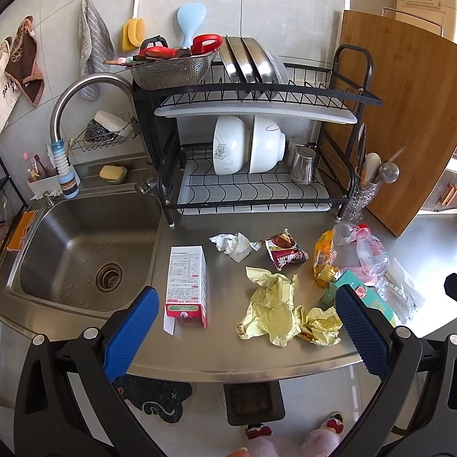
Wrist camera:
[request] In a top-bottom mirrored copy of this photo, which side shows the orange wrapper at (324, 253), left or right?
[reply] right
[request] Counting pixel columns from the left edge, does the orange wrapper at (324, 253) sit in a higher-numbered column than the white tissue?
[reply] yes
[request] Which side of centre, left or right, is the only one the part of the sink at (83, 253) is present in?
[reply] left
